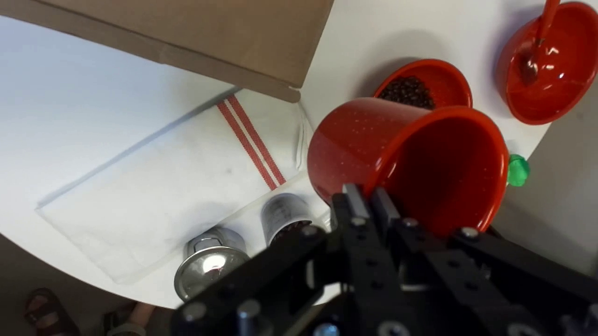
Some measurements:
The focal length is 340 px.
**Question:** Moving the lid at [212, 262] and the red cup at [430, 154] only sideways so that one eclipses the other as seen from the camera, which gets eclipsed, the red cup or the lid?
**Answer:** the lid

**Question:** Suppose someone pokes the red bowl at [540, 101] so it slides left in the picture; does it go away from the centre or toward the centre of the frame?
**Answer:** toward the centre

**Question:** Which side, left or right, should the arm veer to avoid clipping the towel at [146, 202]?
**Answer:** right

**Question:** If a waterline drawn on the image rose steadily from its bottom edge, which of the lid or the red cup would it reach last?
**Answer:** the red cup

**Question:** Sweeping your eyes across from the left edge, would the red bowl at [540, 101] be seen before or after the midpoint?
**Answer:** after

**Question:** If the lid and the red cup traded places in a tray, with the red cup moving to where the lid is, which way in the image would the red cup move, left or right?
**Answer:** left

